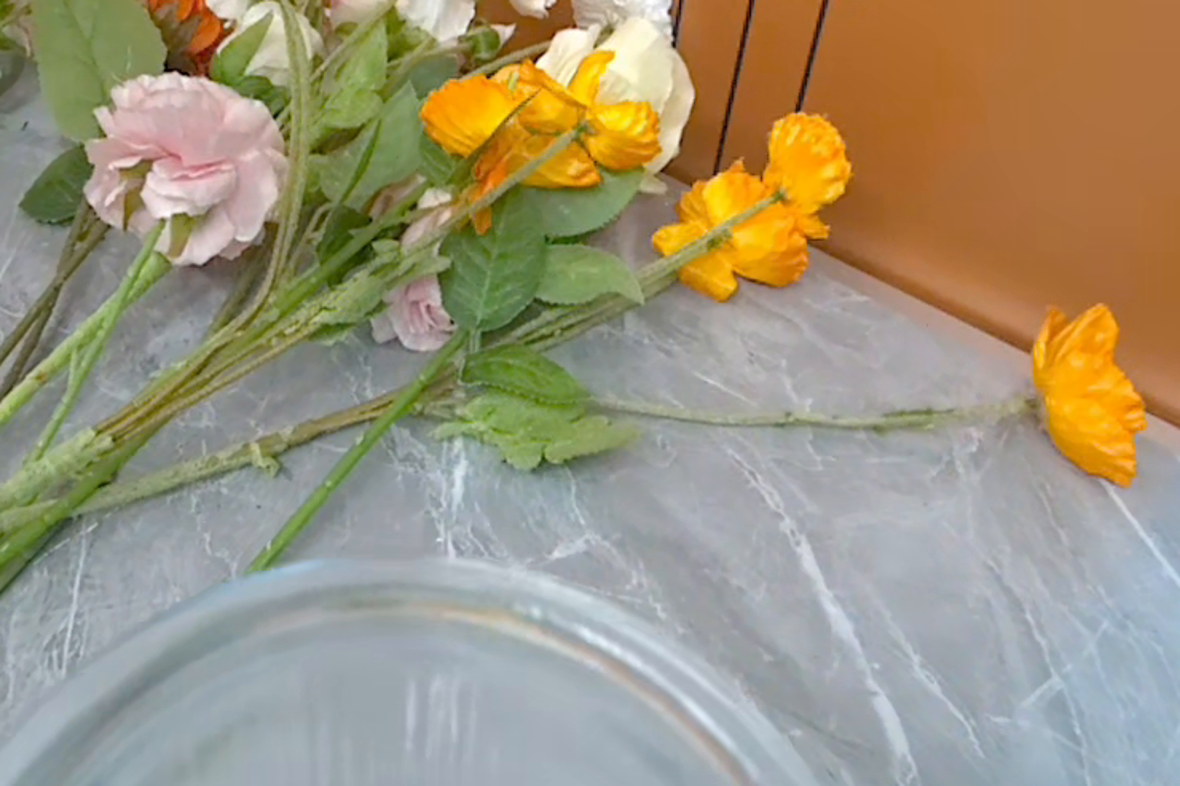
<question>Please work out how wide the pink bloom at pixel <193, 142> is. In metres, please.</question>
<answer>0.070 metres.</answer>
<question>Which would the camera see as farther away: the pink bloom at pixel <193, 142> or the green leaf at pixel <55, 196>?</question>
<answer>The green leaf.</answer>
